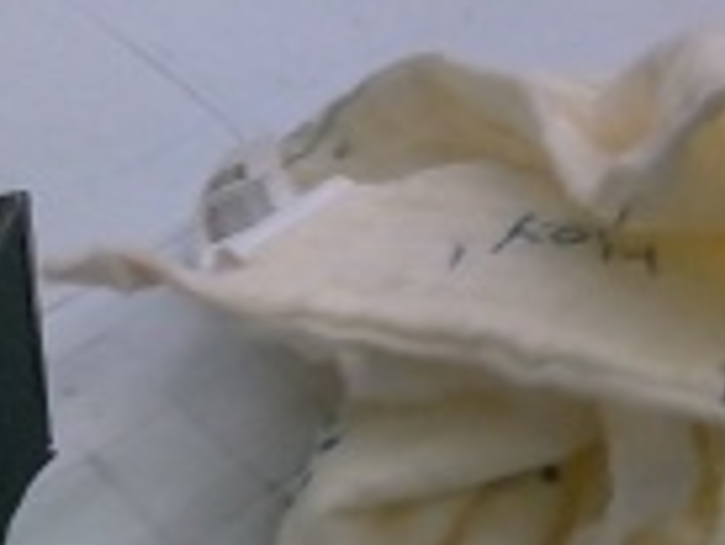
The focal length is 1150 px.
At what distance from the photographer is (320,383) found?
21.7 cm

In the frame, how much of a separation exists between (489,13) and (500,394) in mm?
182

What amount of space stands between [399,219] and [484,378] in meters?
0.03

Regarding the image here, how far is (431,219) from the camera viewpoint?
0.18 m

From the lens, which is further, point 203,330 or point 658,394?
point 203,330

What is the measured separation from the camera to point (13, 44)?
0.915 feet

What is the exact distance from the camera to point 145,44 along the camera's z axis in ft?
0.95

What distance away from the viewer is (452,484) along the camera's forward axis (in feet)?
0.57

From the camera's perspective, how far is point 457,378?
17.3 centimetres

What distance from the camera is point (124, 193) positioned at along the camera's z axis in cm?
24.6

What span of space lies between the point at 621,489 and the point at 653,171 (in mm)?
47

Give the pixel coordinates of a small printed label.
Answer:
(240, 203)

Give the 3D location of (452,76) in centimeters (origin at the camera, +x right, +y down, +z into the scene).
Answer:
(1.5, -3.3, 19.0)

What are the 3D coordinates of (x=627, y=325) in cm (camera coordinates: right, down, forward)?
(3.8, 0.7, 16.8)

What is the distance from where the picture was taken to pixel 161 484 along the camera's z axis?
0.640ft

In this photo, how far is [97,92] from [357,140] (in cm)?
9.8

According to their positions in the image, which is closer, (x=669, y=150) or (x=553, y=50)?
(x=669, y=150)

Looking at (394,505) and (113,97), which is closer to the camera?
(394,505)
